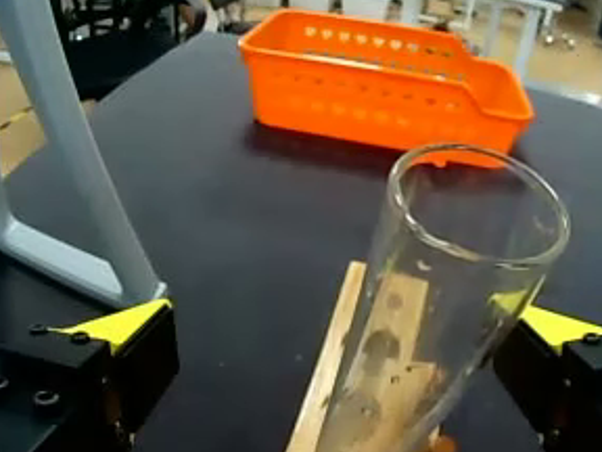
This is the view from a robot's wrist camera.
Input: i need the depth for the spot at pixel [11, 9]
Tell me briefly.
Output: Around 14.7 cm.
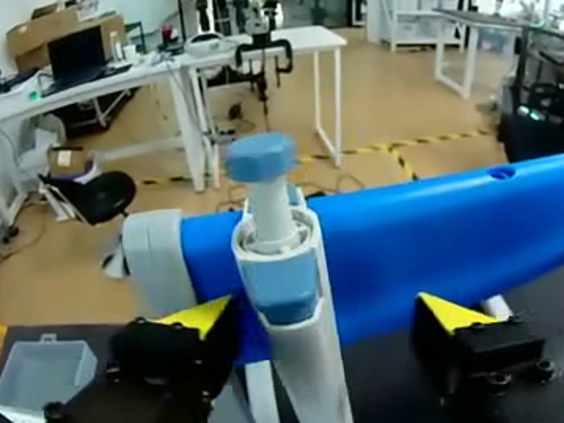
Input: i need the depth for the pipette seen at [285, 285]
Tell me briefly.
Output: Around 8.6 cm.
